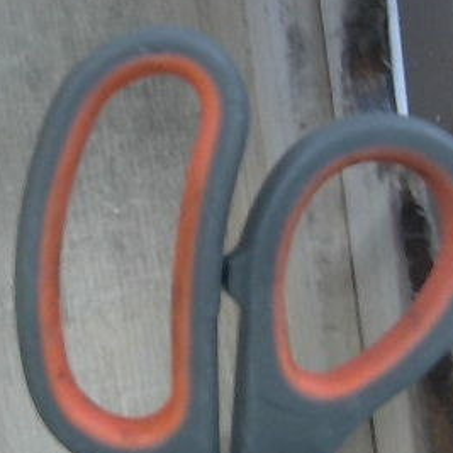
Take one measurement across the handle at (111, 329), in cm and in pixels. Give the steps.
Physical span ~ 3.6 cm
Endpoints: (17, 323), (215, 336)
Span in the image = sqrt((215 - 17)**2 + (336 - 323)**2) = 198 px
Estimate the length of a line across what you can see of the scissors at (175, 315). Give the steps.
Physical span ~ 7.1 cm
Endpoints: (20, 221), (357, 425)
Span in the image = sqrt((357 - 20)**2 + (425 - 221)**2) = 394 px
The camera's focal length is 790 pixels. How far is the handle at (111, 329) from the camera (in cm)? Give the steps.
Depth = focal length * physical span / span in the image = 790 * 3.6 / 198 = 14.4 cm
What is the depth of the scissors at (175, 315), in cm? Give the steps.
Depth = focal length * physical span / span in the image = 790 * 7.1 / 394 = 14.2 cm
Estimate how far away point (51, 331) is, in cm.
14.3
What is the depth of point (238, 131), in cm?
13.6
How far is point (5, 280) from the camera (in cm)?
22.7
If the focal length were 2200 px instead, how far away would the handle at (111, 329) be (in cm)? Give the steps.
Depth = focal length * physical span / span in the image = 2200 * 3.6 / 198 = 40.0 cm
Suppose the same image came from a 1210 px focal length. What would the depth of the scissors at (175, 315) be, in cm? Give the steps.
Depth = focal length * physical span / span in the image = 1210 * 7.1 / 394 = 21.8 cm
